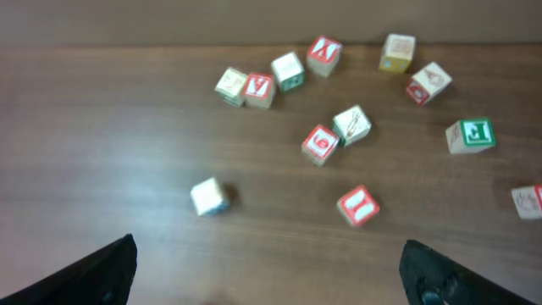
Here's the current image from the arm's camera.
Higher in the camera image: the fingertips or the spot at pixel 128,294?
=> The fingertips
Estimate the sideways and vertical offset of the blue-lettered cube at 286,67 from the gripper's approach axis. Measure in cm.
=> 2.0 centimetres right, then 2.7 centimetres up
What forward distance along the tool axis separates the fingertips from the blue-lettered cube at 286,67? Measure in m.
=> Approx. 0.267 metres
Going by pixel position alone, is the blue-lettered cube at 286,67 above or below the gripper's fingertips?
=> Above
